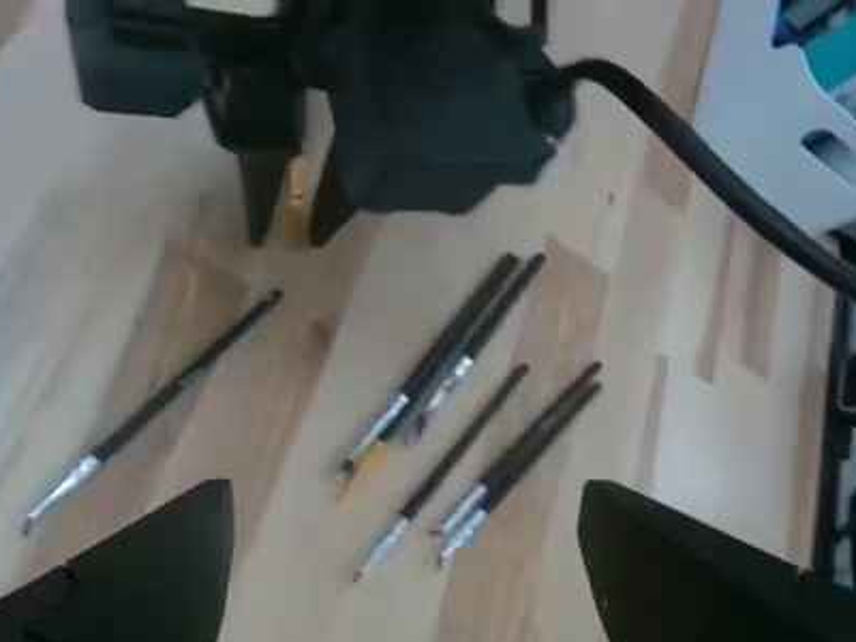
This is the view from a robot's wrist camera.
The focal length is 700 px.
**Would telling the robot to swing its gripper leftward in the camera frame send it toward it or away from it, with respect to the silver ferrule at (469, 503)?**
away from it

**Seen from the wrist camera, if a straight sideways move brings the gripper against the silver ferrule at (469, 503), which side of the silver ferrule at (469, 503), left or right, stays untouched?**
right

